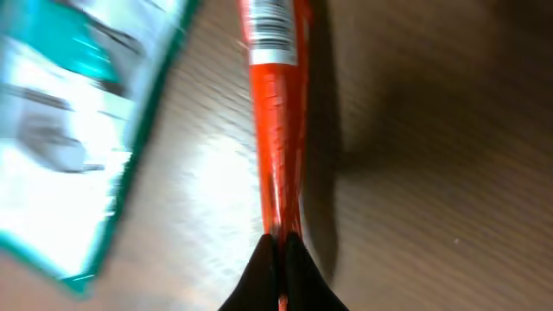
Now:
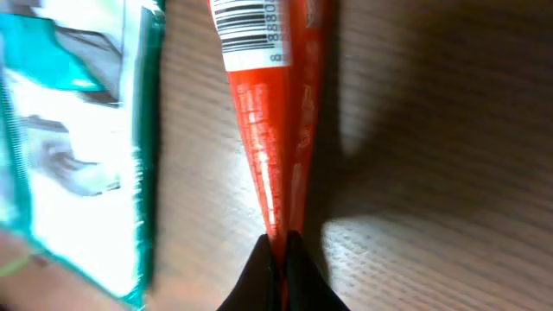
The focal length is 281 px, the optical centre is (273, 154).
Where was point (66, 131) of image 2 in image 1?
[67, 109]
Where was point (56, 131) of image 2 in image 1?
[55, 107]
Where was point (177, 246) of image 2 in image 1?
[142, 232]
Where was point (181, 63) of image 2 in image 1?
[189, 72]
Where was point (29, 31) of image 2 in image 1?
[57, 17]
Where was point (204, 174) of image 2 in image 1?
[186, 168]
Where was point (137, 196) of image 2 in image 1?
[118, 179]
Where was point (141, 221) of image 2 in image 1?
[113, 203]
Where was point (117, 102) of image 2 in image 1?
[124, 92]
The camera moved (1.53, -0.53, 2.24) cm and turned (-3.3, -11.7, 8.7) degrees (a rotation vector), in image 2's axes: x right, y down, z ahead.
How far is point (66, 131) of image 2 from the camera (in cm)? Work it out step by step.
In image 1: (67, 109)
Lens distortion: small
Corrected for the turn = (67, 109) rotated by (3.3, 11.7, -8.7) degrees = (139, 123)
Disparity in x = 139 - 66 = 73 px
Pixels from centre = 139 - 273 = -134 px
Depth = (focal length * move right - pixels from centre * move ahead) / disparity = (281 * 1.53 - (-134) * 2.24) / 73 = (429.93 - (-300.16)) / 73 = 730.09 / 73 = 10.0 cm
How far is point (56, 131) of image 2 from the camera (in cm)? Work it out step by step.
In image 1: (55, 107)
Lens distortion: small
Corrected for the turn = (55, 107) rotated by (3.3, 11.7, -8.7) degrees = (129, 123)
Disparity in x = 129 - 56 = 73 px
Pixels from centre = 129 - 273 = -144 px
Depth = (focal length * move right - pixels from centre * move ahead) / disparity = (281 * 1.53 - (-144) * 2.24) / 73 = (429.93 - (-322.56)) / 73 = 752.49 / 73 = 10.3 cm
